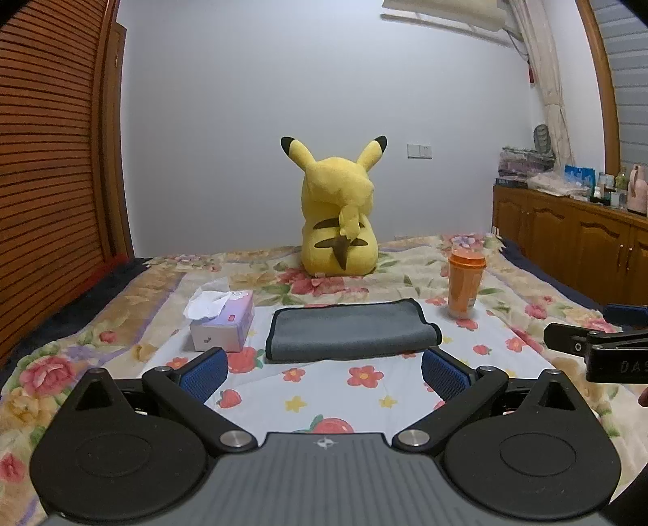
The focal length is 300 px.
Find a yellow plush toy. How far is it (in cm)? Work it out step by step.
Location: (338, 245)
Edges: (333, 157), (334, 275)
Apparent span = sqrt((334 - 333)**2 + (275 - 157)**2) = 118 px
Physical span ~ 35.0 cm
Distance from the camera = focal length * physical span / apparent span = 300 * 35.0 / 118 = 89.0 cm
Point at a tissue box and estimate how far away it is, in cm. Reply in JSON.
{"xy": [226, 331], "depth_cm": 48.4}
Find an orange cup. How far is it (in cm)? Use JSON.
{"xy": [466, 264], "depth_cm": 54.4}
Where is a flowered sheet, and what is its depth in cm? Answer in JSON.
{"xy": [122, 340], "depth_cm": 51.7}
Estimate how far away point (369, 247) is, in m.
0.88
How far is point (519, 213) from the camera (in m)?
1.60
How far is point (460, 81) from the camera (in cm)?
156.7
